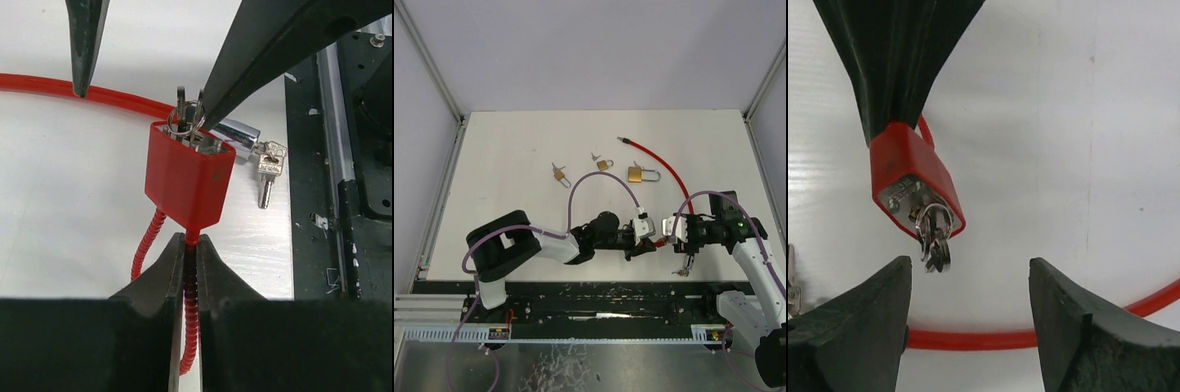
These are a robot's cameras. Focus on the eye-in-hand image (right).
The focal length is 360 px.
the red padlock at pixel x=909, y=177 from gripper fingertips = 56 millimeters
